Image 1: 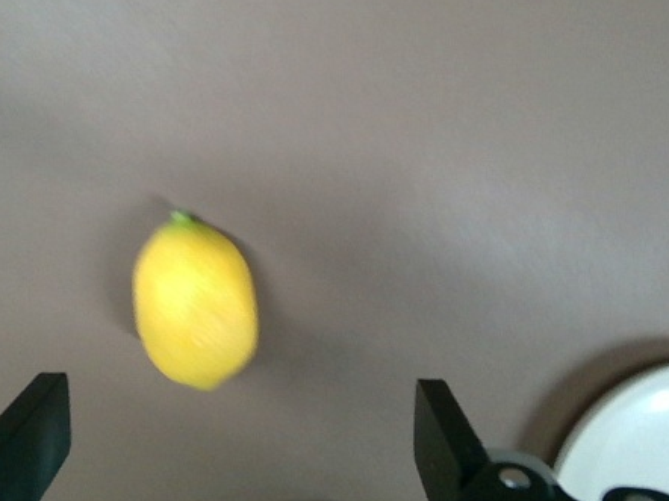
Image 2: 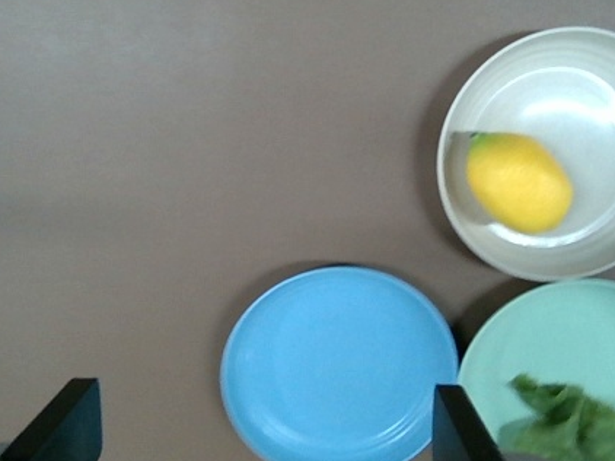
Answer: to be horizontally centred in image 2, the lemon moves left.
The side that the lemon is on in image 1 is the left.
